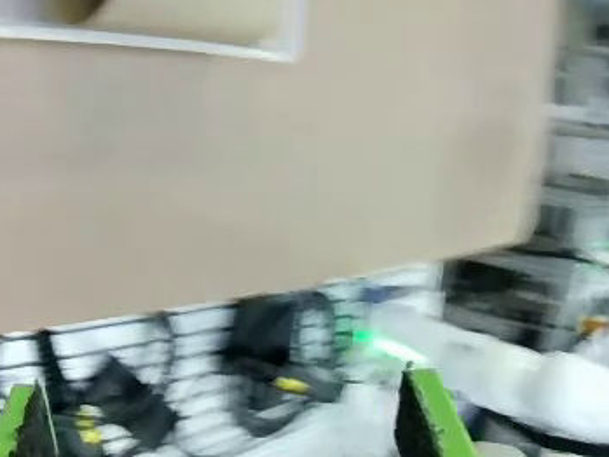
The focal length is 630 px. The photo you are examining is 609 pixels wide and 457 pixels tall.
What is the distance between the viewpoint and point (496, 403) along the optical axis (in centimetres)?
91.8

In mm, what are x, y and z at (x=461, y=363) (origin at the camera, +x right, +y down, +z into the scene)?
(247, 208, 950)

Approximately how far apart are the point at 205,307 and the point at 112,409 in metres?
0.168

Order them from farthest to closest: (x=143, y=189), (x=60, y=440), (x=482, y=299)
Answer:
(x=482, y=299) > (x=60, y=440) > (x=143, y=189)

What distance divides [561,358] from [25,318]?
2.446ft

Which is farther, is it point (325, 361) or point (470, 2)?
point (325, 361)

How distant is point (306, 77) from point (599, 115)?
2536mm

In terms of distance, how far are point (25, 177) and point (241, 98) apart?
0.670ft

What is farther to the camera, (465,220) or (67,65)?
(465,220)

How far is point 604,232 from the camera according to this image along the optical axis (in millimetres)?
2383

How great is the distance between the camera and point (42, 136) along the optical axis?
1.307 feet

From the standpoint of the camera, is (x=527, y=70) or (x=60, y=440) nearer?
(x=60, y=440)

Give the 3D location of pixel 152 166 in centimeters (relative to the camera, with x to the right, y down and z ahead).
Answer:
(-11.6, -4.7, 47.4)

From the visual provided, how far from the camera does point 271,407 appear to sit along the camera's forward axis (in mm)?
853

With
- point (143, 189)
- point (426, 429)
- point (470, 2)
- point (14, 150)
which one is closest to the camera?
point (426, 429)

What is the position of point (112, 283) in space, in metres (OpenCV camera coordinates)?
(-0.146, 0.043, 0.468)

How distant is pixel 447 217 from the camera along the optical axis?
858 millimetres

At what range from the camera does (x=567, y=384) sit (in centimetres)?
82.3

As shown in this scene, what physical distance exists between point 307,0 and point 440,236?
0.406 meters

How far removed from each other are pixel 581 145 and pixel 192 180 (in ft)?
8.988

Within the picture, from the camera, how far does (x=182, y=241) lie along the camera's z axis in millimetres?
512

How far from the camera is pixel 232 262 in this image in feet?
1.842

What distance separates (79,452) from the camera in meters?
0.604
